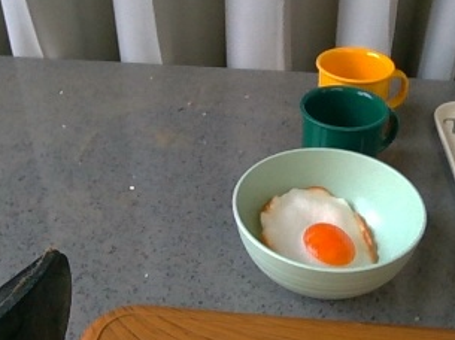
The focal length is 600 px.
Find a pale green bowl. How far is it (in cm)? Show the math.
Location: (387, 199)
Edges: (236, 222), (425, 222)
Span in the image = 425 - 236 = 189 px
Actual span ≈ 12.4 cm
Depth = focal length · actual span / span in the image = 600 · 12.4 / 189 = 39.4 cm
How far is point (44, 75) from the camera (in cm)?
68.5
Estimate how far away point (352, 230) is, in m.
0.43
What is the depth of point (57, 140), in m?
0.57
